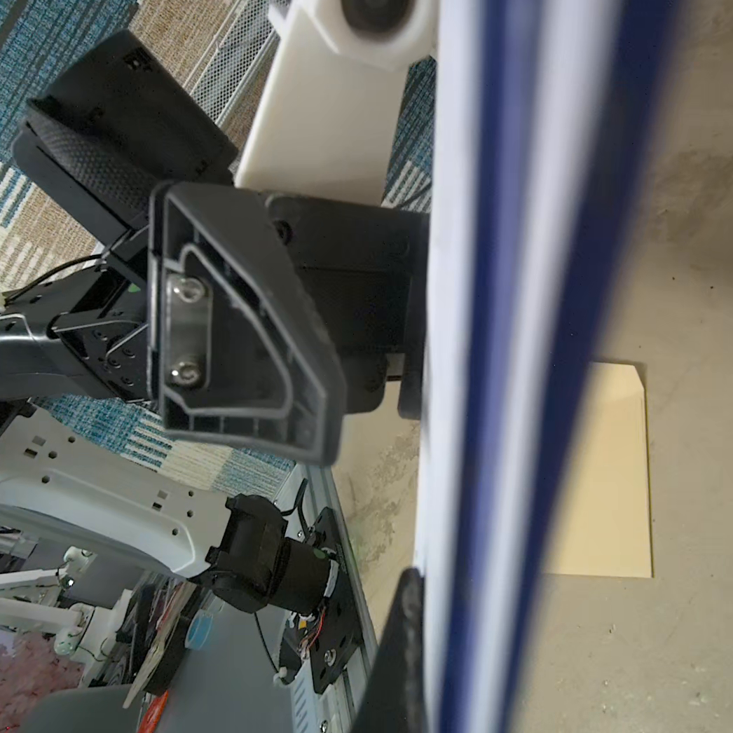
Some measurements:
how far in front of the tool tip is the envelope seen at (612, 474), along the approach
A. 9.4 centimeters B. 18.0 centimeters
B
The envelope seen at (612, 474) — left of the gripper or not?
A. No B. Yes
A
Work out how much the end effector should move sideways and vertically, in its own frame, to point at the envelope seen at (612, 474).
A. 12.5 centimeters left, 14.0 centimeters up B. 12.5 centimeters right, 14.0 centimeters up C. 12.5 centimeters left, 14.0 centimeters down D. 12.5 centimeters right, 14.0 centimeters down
D
